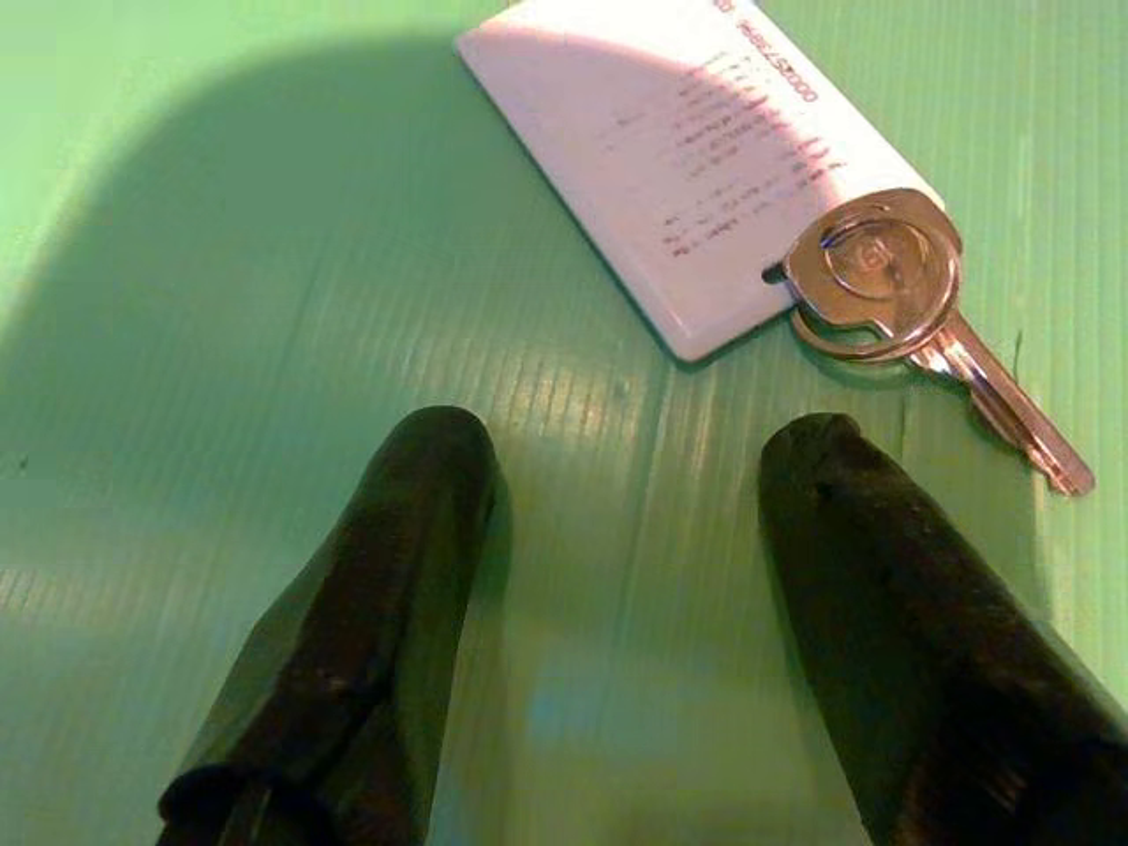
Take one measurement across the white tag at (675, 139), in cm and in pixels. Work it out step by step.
Physical span ≈ 4.9 cm
Edges: (573, 213), (798, 52)
Apparent span = sqrt((798 - 573)^2 + (213 - 52)^2) = 277 px
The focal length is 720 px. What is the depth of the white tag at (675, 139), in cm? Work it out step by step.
Distance = focal length * physical span / apparent span = 720 * 4.9 / 277 = 12.7 cm
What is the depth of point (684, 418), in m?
0.11
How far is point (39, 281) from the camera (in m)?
0.13
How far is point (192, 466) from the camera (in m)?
0.11
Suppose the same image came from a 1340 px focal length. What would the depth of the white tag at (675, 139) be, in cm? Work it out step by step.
Distance = focal length * physical span / apparent span = 1340 * 4.9 / 277 = 23.7 cm
